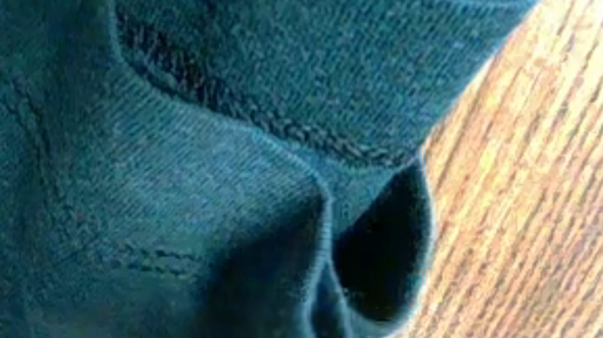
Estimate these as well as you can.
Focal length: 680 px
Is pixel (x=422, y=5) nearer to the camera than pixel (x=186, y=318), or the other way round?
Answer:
Pixel (x=422, y=5) is closer.
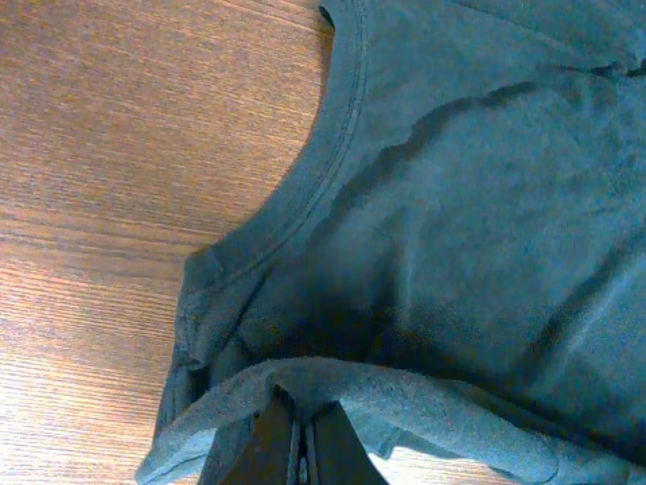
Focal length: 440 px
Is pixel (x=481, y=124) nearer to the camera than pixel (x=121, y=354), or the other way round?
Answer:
Pixel (x=121, y=354) is closer.
